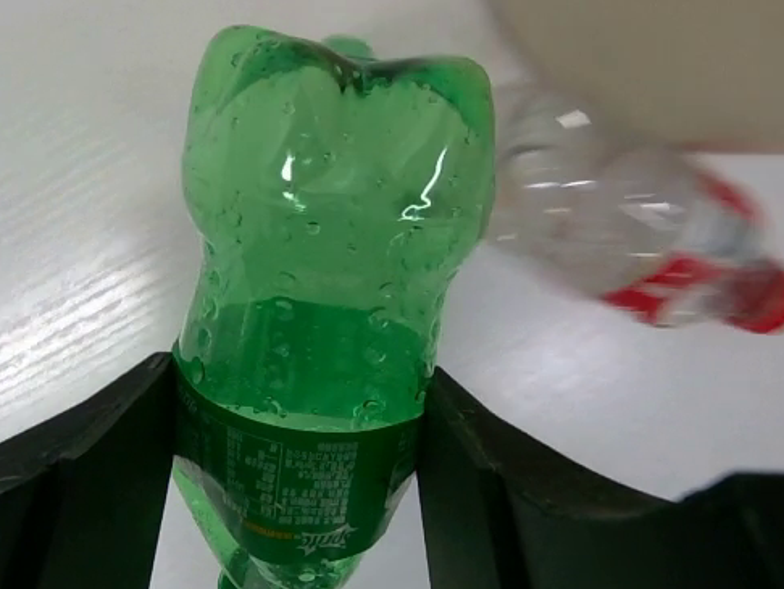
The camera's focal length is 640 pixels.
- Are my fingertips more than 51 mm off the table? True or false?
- True.
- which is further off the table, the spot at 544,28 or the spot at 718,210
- The spot at 718,210.
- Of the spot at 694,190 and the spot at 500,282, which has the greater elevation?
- The spot at 694,190.
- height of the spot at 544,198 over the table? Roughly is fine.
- 53 mm.
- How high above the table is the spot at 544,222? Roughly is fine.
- 49 mm.
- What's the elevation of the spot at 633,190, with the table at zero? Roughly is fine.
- 56 mm.
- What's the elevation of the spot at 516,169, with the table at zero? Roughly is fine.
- 54 mm.
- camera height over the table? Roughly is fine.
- 248 mm.
